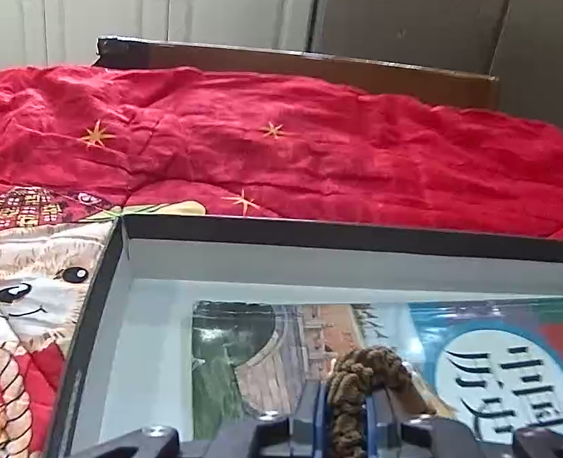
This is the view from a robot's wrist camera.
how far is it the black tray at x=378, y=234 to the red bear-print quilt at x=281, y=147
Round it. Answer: ~0.14 m
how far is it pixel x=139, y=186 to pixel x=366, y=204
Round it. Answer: ~0.15 m
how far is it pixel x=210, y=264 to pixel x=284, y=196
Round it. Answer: ~0.10 m
